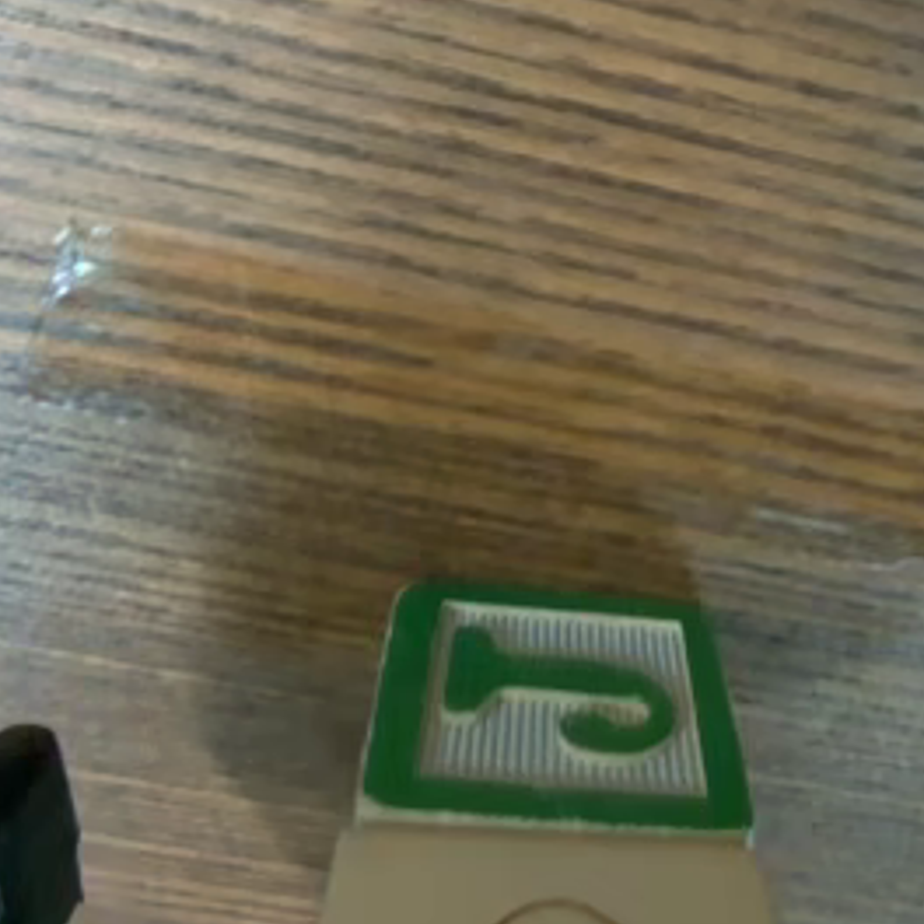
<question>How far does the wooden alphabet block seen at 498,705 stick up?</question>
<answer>Its top is 2.6 centimetres up.</answer>
